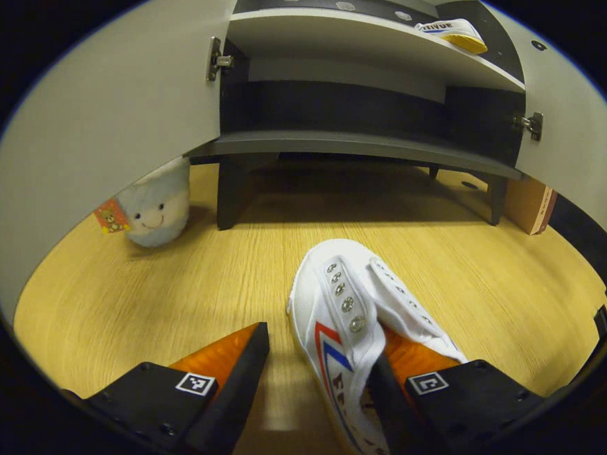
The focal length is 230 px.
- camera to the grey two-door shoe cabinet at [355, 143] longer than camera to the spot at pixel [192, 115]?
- Yes.
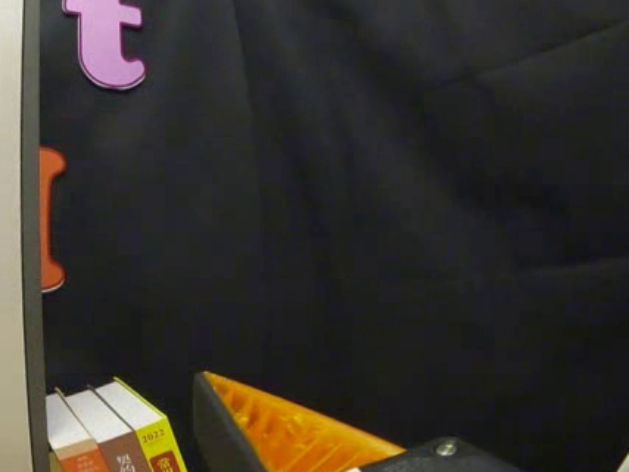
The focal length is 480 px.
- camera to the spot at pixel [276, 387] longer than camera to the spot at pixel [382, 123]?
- Yes.
